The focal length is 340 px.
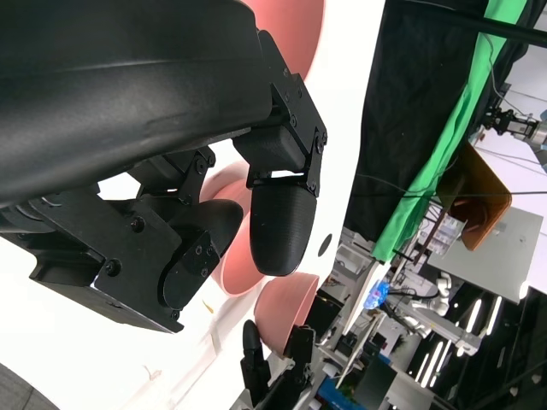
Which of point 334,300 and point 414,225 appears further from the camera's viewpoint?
point 334,300

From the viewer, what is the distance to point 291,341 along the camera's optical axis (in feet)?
1.289

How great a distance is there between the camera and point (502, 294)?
4.474 ft

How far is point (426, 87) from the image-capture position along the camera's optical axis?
0.798 meters

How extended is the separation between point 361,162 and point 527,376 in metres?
3.990

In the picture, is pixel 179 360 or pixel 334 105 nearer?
pixel 179 360

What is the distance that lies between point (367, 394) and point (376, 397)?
94mm

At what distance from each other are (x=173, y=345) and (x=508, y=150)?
190.9 cm

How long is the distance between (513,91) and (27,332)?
2253 mm

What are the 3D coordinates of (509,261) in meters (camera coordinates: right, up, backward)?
(1.005, -0.245, -1.456)

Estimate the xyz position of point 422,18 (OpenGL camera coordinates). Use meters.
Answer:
(0.305, 0.396, -0.710)

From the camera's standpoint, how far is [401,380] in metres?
4.306

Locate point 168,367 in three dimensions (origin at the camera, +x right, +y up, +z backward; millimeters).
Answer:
(-131, -195, -404)

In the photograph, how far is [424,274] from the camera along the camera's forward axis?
3345 millimetres

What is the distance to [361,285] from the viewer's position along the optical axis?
150.0 centimetres

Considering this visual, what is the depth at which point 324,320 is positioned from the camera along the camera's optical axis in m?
3.431

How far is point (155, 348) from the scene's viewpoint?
359mm

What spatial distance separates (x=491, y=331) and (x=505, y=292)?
140.66 inches

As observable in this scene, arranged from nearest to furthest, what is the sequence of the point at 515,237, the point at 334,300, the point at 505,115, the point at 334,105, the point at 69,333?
the point at 69,333 < the point at 334,105 < the point at 505,115 < the point at 515,237 < the point at 334,300

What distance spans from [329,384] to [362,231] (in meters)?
3.416

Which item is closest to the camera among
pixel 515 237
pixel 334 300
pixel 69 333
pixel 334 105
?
pixel 69 333

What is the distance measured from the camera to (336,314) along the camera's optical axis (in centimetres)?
346.9

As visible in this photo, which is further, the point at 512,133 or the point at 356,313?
the point at 356,313
